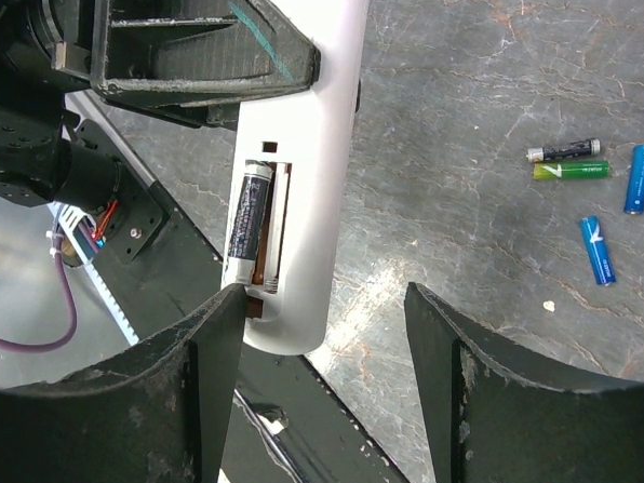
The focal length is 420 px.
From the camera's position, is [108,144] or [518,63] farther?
[108,144]

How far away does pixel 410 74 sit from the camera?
13.42 inches

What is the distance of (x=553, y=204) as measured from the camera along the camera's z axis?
27.7 cm

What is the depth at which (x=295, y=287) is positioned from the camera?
0.14 metres

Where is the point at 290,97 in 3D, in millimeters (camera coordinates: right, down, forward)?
(-10, -47, 139)

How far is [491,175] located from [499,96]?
0.06 metres

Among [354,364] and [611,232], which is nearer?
[611,232]

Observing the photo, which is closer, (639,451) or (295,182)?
(639,451)

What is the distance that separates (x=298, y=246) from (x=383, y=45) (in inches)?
11.02

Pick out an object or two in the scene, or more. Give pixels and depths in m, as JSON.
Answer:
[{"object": "grey stone-patterned bench", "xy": [461, 78], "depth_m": 0.321}, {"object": "loose dark battery", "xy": [563, 150], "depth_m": 0.272}, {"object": "green battery", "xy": [571, 170], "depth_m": 0.267}, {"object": "slim white plastic remote control", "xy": [310, 143], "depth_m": 0.137}]

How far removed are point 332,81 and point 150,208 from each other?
0.34 meters

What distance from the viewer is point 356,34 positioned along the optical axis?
0.14 meters

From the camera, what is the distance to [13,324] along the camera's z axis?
0.51 metres

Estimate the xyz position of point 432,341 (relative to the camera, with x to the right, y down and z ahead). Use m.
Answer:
(0.029, 0.026, 0.109)

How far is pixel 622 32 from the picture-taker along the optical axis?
0.28m

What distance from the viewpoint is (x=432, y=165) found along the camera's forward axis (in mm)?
318

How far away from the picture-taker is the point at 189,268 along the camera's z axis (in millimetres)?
401

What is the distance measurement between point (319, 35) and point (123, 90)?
73 mm
